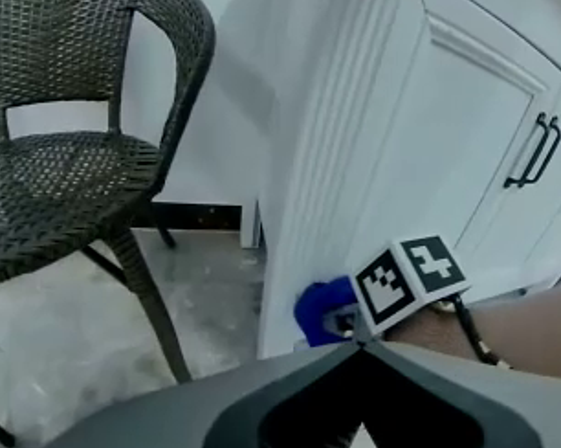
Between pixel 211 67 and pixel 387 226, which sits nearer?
pixel 387 226

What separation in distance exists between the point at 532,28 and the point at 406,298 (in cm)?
32.5

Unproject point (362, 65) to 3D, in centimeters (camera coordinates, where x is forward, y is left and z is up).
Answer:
(20.2, -6.1, 13.3)

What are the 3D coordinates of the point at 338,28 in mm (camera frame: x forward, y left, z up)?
(183, -36, 151)

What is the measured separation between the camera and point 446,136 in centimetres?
25.5

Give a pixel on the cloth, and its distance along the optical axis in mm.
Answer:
(318, 313), 348 mm

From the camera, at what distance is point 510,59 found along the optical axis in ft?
0.66

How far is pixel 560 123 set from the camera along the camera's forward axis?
0.26m

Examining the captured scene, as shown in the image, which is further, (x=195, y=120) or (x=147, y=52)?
(x=195, y=120)

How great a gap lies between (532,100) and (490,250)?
0.29 meters

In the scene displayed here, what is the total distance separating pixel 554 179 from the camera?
32.7 cm

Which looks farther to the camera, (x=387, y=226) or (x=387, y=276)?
(x=387, y=226)

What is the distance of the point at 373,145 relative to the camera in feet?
0.82

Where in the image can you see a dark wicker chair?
[17,168]

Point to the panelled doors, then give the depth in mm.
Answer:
(457, 112), 239 mm

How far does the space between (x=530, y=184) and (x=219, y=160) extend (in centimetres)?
69.3

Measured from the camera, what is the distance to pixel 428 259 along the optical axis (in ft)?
0.70

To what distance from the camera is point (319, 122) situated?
230mm

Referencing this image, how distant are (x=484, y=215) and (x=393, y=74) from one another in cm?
28.5

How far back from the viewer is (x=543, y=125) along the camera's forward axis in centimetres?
24.5
